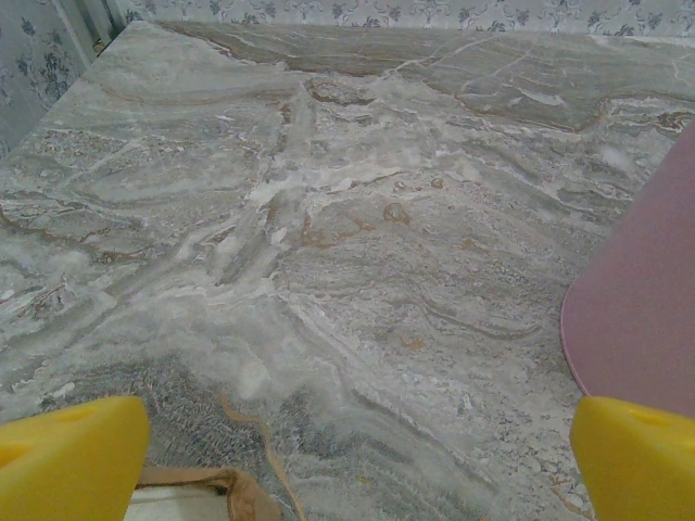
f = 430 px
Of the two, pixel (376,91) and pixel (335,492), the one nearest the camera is pixel (335,492).
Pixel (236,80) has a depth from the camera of 30.9 centimeters.
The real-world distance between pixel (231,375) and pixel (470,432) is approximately 9.3 centimeters.
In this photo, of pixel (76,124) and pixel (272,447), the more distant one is pixel (76,124).
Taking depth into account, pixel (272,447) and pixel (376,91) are 24.1 centimeters apart.
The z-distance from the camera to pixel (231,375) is 16.8 centimeters.
